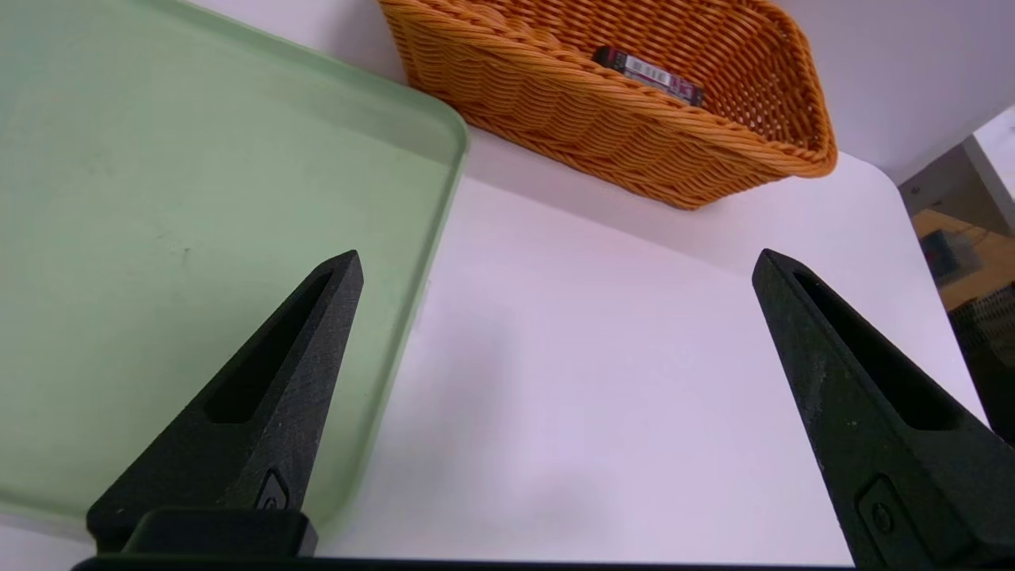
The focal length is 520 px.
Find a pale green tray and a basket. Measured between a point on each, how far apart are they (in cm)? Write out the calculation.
Pale green tray: pixel (216, 159), depth: about 26.5 cm
Basket: pixel (495, 52), depth: about 25.7 cm
Difference across the image: about 15.3 cm
Depth difference = 26.5 - 25.7 = 0.8 cm
Total distance = sqrt(difference across the image^2 + depth difference^2) = sqrt(15.3^2 + 0.8^2) = 15.3 cm
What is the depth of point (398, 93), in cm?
32.2
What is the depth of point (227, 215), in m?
0.251
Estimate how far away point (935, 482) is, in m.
0.064
